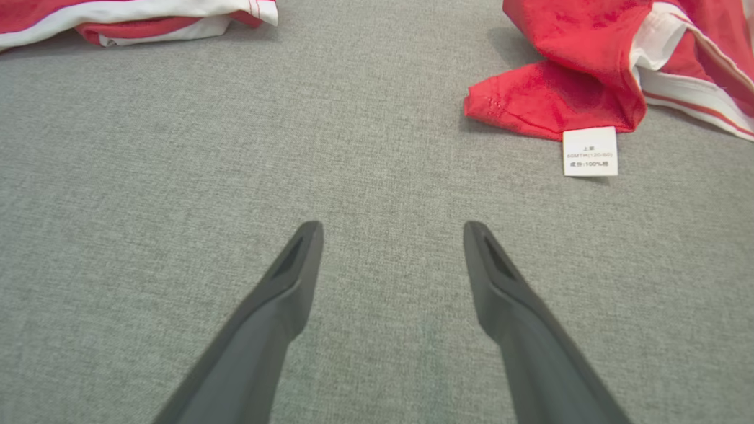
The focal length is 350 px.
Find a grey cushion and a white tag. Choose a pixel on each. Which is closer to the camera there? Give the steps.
Grey cushion: pixel (131, 165), depth ≈ 16.4 cm
White tag: pixel (589, 143), depth ≈ 18.5 cm
Comparison: 16.4 < 18.5
Closer: grey cushion
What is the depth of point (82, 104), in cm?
18.5
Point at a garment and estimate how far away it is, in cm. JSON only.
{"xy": [646, 32], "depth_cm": 19.3}
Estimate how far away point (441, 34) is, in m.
0.254
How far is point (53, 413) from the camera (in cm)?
11.3
